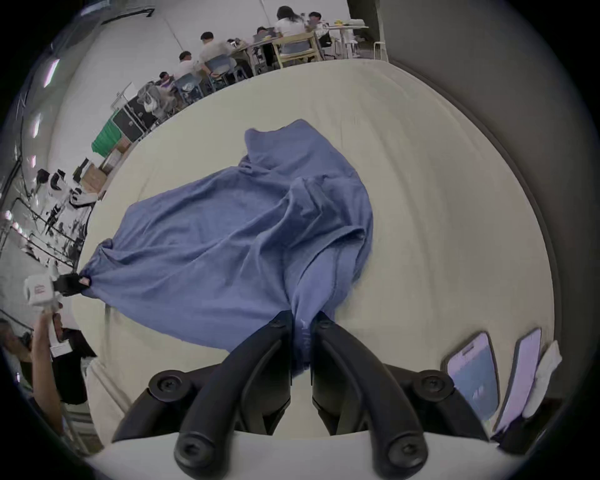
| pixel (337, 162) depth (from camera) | 22.0 centimetres |
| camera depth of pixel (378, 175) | 24.0 centimetres |
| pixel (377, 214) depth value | 21.5 centimetres |
